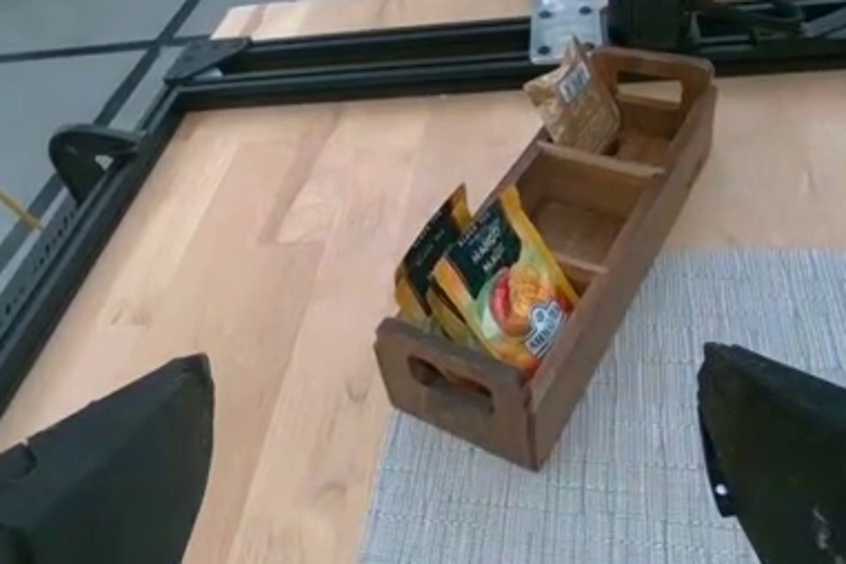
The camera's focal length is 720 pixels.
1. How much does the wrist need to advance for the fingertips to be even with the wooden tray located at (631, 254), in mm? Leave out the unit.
228
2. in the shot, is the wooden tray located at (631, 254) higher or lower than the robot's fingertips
higher
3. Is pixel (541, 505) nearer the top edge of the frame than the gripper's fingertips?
no
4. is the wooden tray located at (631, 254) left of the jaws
no
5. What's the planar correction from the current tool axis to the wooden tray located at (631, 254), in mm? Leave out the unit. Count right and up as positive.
[109, -68]
